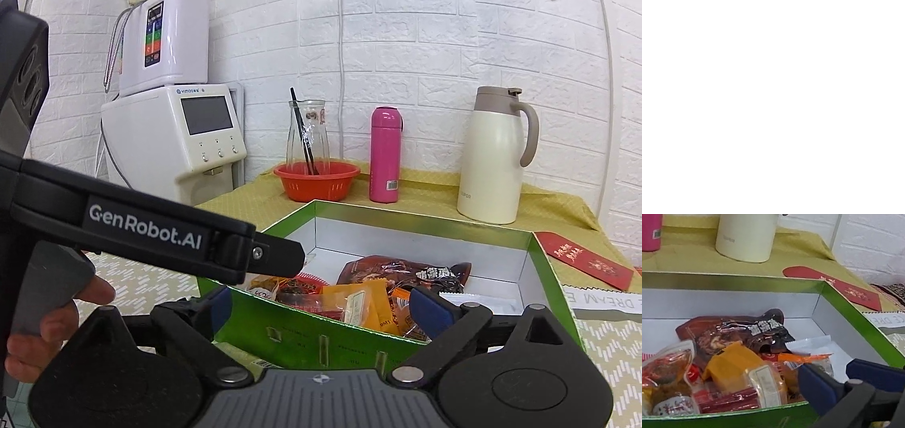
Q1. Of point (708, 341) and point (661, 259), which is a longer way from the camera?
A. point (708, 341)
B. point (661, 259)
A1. B

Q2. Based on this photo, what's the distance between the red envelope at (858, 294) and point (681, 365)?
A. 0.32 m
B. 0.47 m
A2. B

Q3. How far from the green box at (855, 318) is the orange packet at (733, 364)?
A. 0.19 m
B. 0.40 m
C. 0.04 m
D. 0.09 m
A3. A

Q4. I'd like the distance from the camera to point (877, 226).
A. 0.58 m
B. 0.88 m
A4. B

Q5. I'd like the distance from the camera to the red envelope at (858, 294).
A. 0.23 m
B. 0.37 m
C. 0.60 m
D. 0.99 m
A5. C

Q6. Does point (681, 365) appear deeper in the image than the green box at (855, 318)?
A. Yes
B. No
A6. B

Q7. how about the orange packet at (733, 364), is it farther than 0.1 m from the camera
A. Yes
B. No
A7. A

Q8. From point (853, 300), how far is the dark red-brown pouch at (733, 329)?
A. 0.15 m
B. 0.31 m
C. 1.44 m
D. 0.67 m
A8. B

